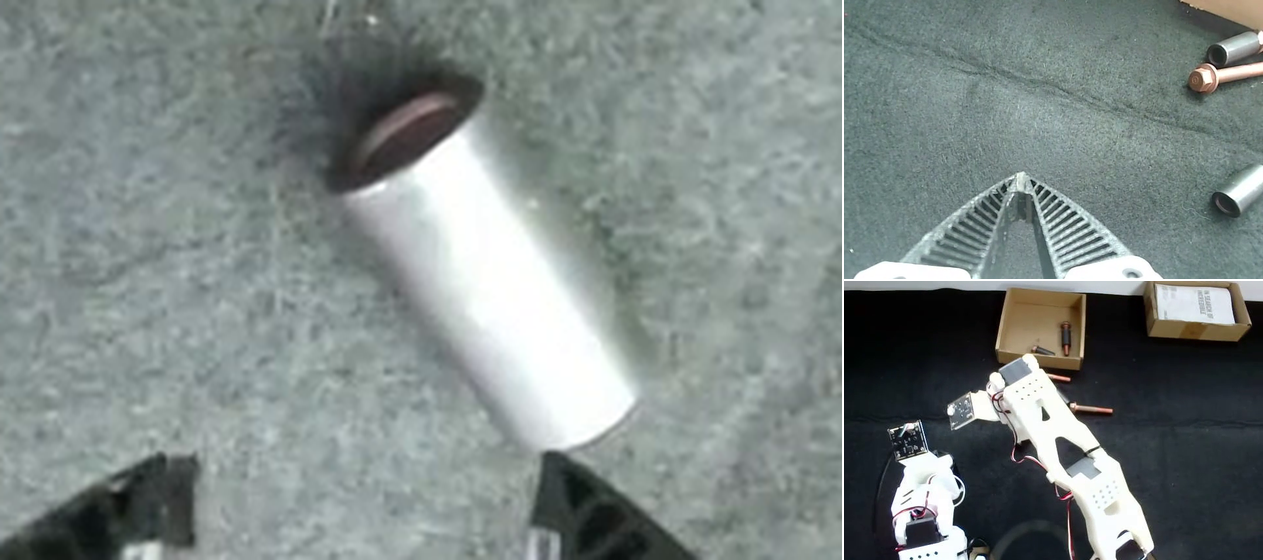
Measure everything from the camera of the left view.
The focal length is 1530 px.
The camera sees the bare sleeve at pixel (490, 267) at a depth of 0.15m.
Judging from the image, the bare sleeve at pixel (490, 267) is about 0.04m long.
